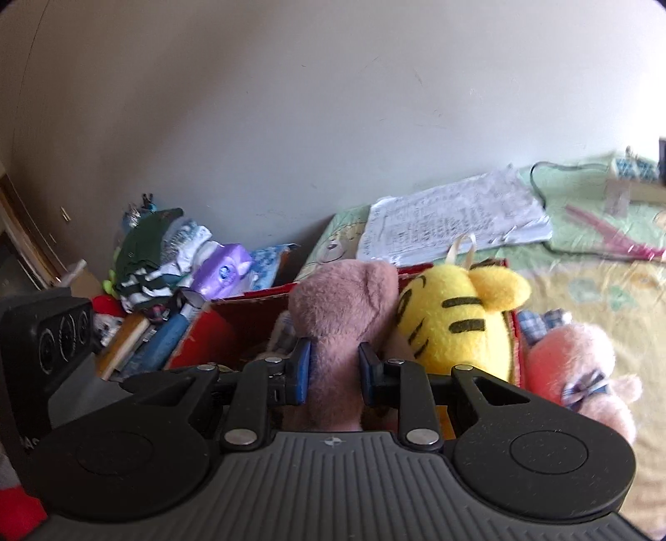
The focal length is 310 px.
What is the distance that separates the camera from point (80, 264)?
938mm

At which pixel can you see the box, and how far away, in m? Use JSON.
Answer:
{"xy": [217, 329], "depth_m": 0.330}

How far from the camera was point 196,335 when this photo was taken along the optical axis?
11.95 inches

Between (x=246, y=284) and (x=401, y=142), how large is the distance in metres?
0.428

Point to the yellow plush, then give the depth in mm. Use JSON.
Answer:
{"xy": [454, 321], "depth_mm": 131}

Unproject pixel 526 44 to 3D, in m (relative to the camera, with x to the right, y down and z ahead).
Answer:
(0.323, -0.385, 0.346)

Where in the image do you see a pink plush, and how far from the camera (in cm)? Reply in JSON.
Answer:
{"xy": [570, 362], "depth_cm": 16.5}

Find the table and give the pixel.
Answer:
(604, 283)

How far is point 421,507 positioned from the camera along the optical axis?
3.7cm

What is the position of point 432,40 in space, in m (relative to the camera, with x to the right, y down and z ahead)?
(0.165, -0.395, 0.407)

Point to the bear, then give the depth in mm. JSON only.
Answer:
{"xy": [341, 308], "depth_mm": 142}

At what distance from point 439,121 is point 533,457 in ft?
1.894

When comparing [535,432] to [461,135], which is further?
[461,135]

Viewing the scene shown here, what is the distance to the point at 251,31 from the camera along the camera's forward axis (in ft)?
1.550

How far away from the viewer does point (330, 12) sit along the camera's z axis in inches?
16.43

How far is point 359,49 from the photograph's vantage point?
0.457 m

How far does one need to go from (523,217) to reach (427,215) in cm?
16.7

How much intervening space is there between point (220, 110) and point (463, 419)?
74.8cm

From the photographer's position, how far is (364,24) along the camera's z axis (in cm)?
42.1

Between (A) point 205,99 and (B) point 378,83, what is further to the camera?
(A) point 205,99

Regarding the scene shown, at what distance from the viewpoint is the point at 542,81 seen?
1.243 feet

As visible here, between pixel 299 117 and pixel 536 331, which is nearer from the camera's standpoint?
pixel 536 331
